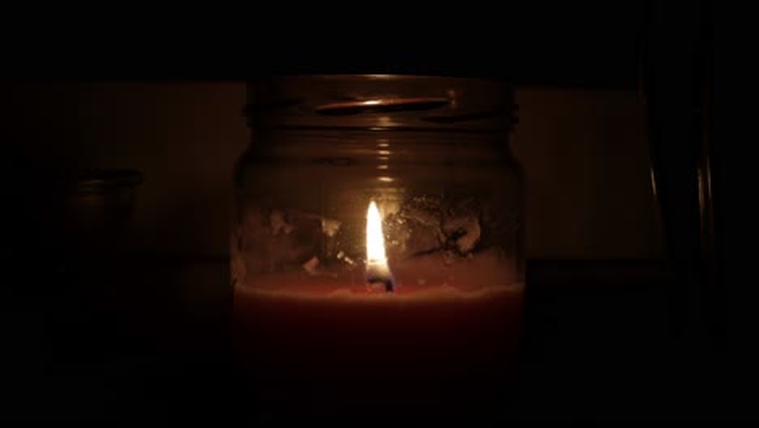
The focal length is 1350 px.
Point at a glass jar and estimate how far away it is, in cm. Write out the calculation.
Pixel: (377, 243)
Edges: (373, 412), (383, 75)
Size in pixels = sqrt((383 - 373)^2 + (412 - 75)^2) = 337 px
Physical size: about 9.4 cm
Distance = focal length * physical size / size in pixels = 1350 * 9.4 / 337 = 37.7 cm
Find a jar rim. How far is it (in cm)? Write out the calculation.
Pixel: (378, 101)
Edges: (248, 101), (514, 104)
Size in pixels = sqrt((514 - 248)^2 + (104 - 101)^2) = 266 px
Physical size: about 7.3 cm
Distance = focal length * physical size / size in pixels = 1350 * 7.3 / 266 = 37.0 cm
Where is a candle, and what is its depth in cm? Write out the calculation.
Pixel: (380, 334)
Edges: (237, 344), (519, 325)
Size in pixels = sqrt((519 - 237)^2 + (344 - 325)^2) = 283 px
Physical size: about 7.5 cm
Distance = focal length * physical size / size in pixels = 1350 * 7.5 / 283 = 35.8 cm
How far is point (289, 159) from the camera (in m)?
0.389
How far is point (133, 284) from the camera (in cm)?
48.7
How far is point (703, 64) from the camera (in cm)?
43.9
